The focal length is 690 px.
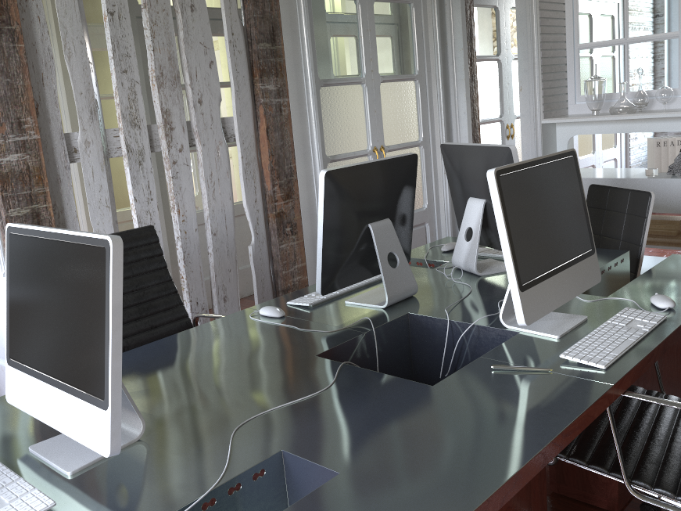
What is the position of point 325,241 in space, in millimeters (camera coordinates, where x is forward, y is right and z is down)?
(2204, -47, -45)

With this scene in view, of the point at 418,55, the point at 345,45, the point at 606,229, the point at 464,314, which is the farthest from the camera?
the point at 418,55

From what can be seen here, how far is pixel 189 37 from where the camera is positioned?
3060mm

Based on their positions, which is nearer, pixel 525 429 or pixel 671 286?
pixel 525 429

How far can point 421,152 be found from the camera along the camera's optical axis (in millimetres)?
4405

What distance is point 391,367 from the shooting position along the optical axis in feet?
7.21

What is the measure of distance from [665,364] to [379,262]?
1.16 meters

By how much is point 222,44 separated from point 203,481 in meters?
5.46

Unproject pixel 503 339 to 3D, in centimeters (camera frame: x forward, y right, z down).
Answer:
(201, 47, 24)

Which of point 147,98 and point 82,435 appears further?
point 147,98

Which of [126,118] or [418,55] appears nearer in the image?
[126,118]

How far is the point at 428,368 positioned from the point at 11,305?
1244 mm

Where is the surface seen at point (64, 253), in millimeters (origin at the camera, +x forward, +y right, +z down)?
(1400, -556, -5)

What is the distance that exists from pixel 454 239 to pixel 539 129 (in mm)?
1273

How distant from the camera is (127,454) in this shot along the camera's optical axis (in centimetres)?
148

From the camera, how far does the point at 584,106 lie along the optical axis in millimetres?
4234

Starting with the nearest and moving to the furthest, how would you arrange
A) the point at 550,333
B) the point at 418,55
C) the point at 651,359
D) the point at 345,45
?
the point at 651,359, the point at 550,333, the point at 345,45, the point at 418,55

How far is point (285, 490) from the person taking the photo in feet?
4.76

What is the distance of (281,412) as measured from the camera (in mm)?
1608

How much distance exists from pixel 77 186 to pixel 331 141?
241cm

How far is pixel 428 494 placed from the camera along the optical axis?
48.4 inches

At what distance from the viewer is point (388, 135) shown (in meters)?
4.15

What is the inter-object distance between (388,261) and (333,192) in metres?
0.43
